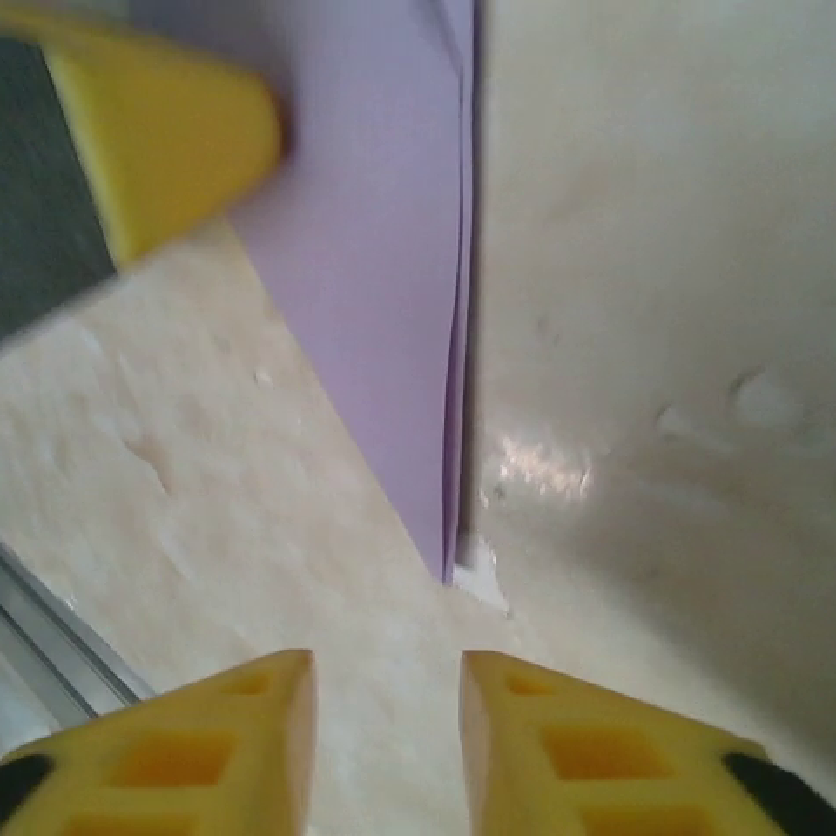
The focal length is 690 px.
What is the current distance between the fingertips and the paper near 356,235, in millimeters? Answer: Looks like 78 millimeters.
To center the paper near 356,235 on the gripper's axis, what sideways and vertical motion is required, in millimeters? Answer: It's 6 millimeters to the left and 49 millimeters up.
